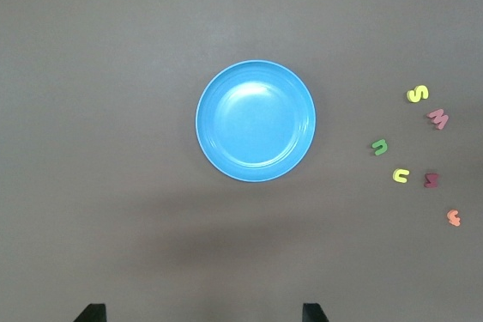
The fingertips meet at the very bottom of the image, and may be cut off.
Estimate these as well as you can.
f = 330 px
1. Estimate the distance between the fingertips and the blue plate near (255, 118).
43.8 cm
